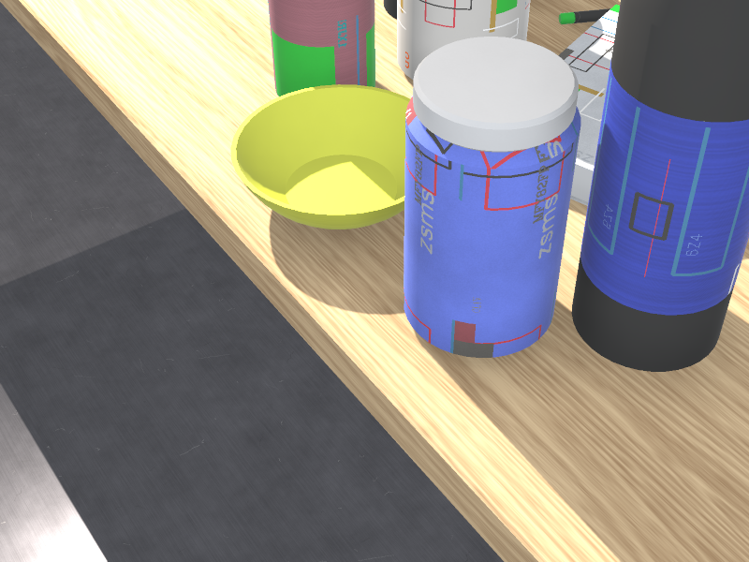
### What's the depth of the jar seen at column 487, row 193 in this frame in centimetres? Round it. Just the number.
48

### Quick one: the point at column 379, row 0 or the bowl seen at column 327, row 155, which is farther out from the camera?
point at column 379, row 0

### how far away is the point at column 589, row 267 from the camera in this shot
Give it in centimetres. Round it. Just the number.
54

### Hey, which is nearer the camera, the point at column 115, row 274 or the point at column 313, row 264?
point at column 313, row 264

### What distance is the point at column 408, row 89 from the camera at in centimetres? Round it. Just the number.
73

